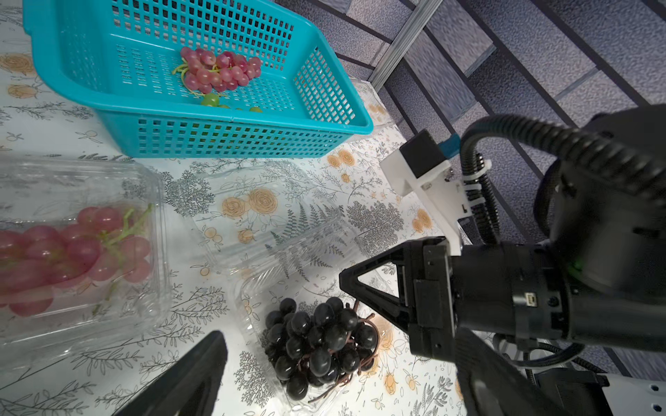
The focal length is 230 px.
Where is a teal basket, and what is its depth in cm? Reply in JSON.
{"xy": [107, 46], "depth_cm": 30.5}
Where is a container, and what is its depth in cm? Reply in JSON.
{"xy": [79, 314], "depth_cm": 18.5}
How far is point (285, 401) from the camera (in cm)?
23.0
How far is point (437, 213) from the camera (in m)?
0.174
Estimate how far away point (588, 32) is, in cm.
44.5
